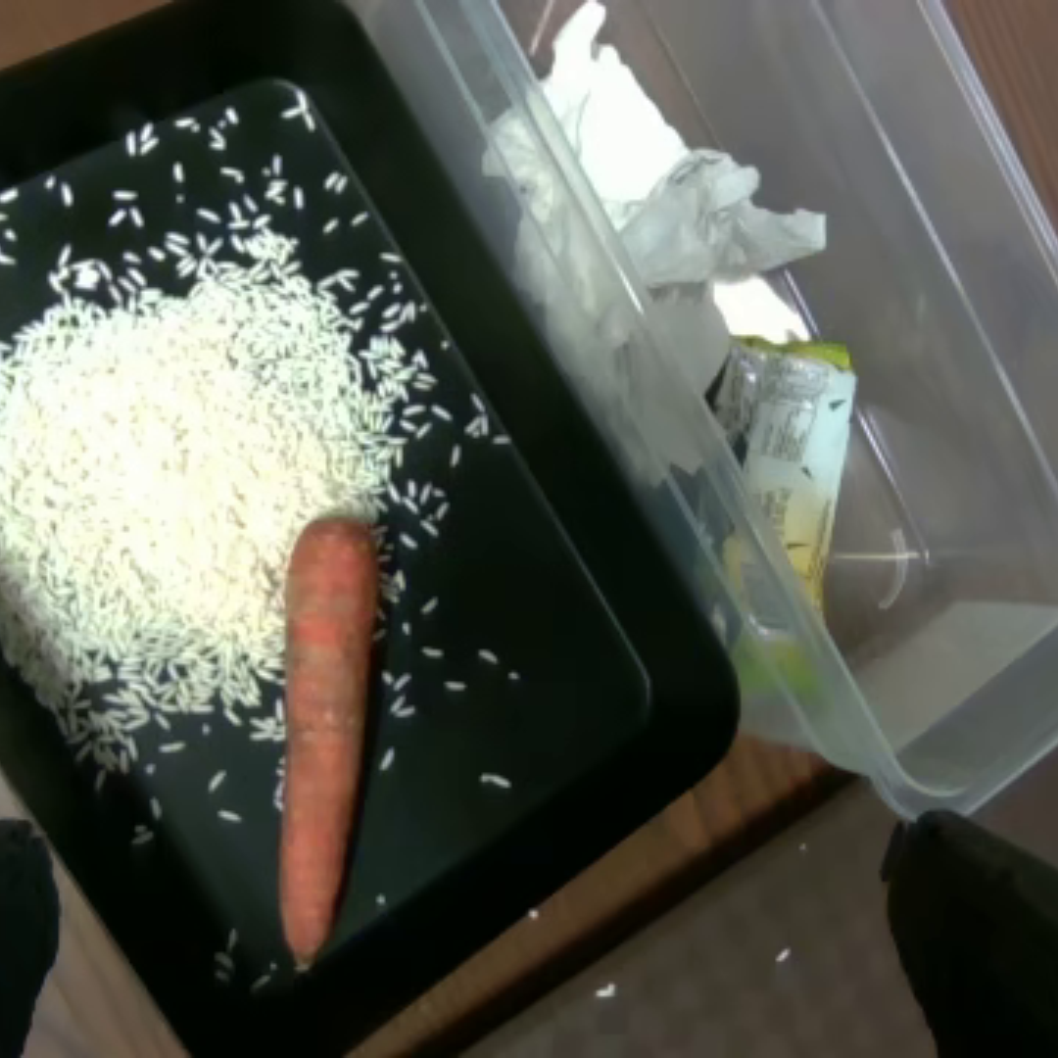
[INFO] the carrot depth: 10.7 in.
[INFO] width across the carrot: 0.8 in.
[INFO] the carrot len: 5.0 in.
